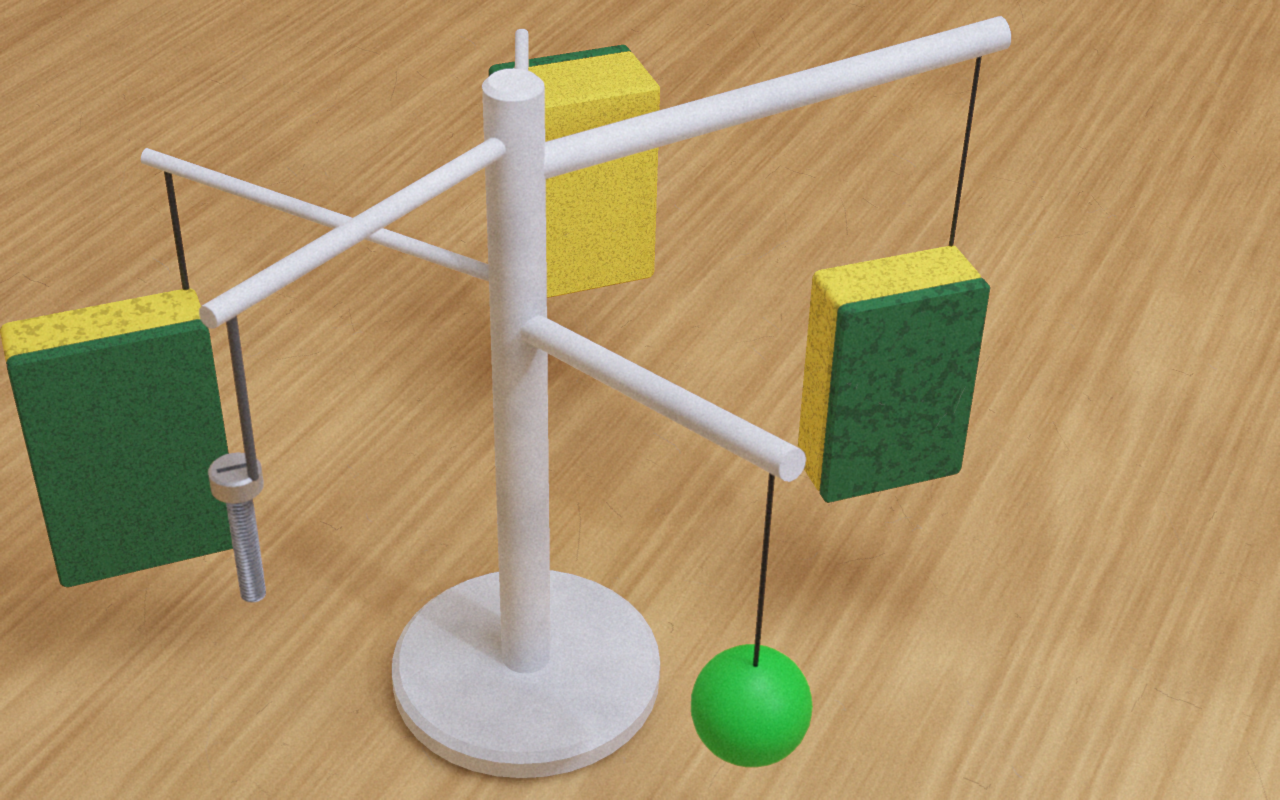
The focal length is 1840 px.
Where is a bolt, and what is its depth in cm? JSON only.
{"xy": [242, 520], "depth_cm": 54.2}
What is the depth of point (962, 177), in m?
0.659
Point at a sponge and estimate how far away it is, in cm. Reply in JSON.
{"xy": [890, 371], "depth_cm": 66.8}
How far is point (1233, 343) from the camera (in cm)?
93.0
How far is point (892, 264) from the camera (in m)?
0.667
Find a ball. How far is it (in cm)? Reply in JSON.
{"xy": [751, 706], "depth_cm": 58.0}
